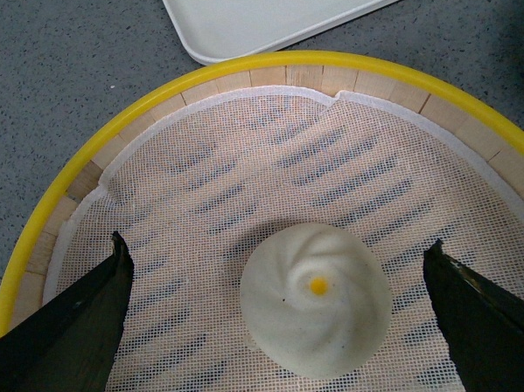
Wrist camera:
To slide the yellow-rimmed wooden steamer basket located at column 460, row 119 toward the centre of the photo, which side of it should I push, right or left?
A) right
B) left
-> A
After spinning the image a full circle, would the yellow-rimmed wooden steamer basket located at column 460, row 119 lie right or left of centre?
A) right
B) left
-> A
